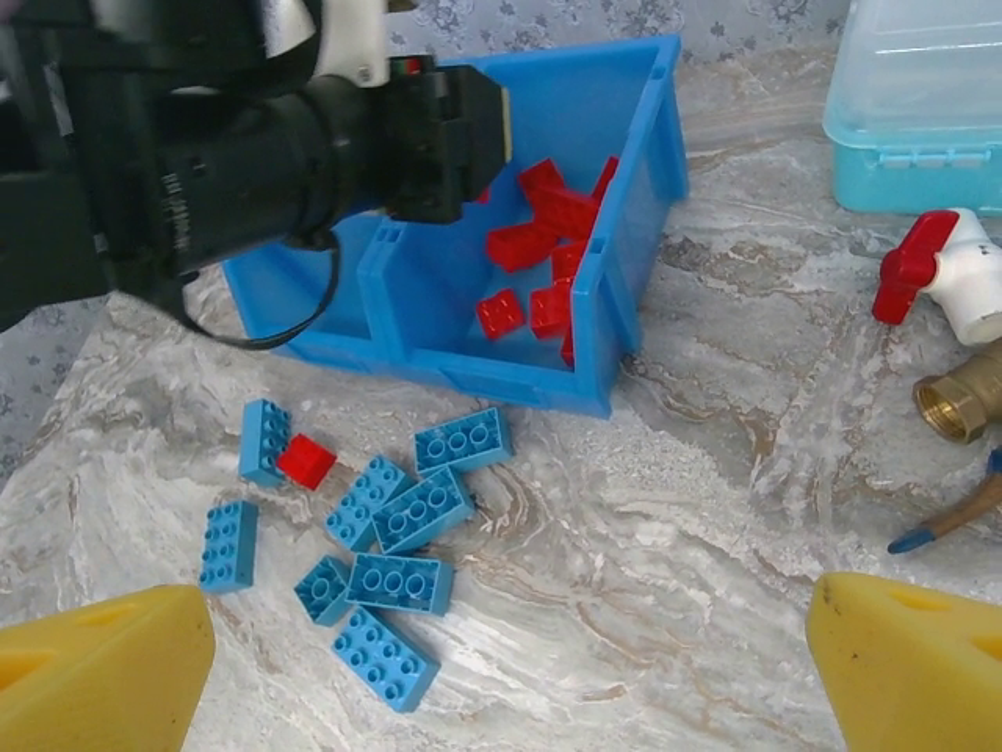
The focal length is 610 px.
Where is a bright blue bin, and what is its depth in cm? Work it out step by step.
Pixel: (592, 102)
Opposite edges: (448, 386), (550, 51)
Span in the image = √((550 − 448)² + (386 − 51)²) = 350 px
Actual span ≈ 24.7 cm
Depth = focal length × actual span ÷ span in the image = 610 × 24.7 ÷ 350 = 43.0 cm
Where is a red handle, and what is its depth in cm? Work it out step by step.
Pixel: (910, 265)
Opposite edges: (894, 249), (933, 278)
Span in the image = √((933 − 894)² + (278 − 249)²) = 49 px
Actual span ≈ 2.6 cm
Depth = focal length × actual span ÷ span in the image = 610 × 2.6 ÷ 49 = 32.4 cm
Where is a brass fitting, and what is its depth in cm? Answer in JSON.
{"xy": [958, 403], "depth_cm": 30.4}
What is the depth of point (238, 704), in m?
0.410
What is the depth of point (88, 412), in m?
0.628
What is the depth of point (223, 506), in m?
0.473
